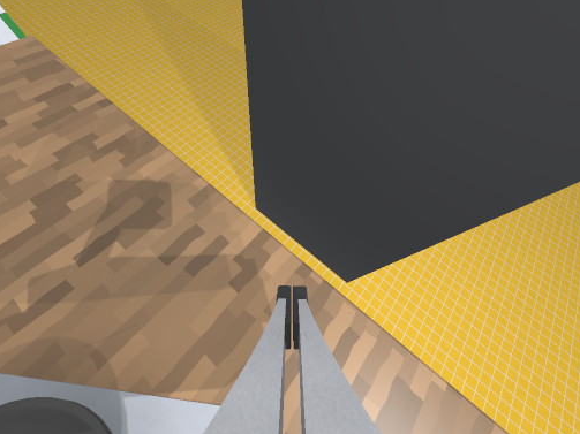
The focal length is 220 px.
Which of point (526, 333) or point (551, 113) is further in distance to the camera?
point (526, 333)

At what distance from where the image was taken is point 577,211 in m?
1.47

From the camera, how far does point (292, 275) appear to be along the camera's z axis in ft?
0.55

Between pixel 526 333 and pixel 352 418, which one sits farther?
pixel 526 333

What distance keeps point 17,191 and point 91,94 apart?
0.12 metres

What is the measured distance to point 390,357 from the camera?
15.1 cm

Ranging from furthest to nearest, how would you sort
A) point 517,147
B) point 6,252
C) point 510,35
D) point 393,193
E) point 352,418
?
point 393,193 > point 517,147 > point 510,35 > point 6,252 > point 352,418

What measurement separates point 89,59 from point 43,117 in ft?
6.84

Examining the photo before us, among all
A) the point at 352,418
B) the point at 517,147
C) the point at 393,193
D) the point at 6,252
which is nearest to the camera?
the point at 352,418

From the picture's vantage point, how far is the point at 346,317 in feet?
0.52

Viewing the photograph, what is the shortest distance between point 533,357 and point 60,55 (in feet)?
10.96

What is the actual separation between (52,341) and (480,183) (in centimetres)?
53.9

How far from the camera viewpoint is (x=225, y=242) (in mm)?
173

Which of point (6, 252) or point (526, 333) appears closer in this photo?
point (6, 252)

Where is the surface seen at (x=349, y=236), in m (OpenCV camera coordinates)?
(0.211, 0.070, 0.767)

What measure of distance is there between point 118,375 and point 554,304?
73.62 inches

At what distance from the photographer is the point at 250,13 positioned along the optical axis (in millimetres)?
430

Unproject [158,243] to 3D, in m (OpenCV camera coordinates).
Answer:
(-0.099, 0.020, 0.167)

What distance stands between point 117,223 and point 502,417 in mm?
1532

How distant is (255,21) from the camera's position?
43.5 centimetres

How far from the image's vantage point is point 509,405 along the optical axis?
0.95 metres

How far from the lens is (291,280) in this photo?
0.544 feet

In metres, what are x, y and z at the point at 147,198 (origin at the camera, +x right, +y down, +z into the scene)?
(-0.117, -0.015, 0.181)
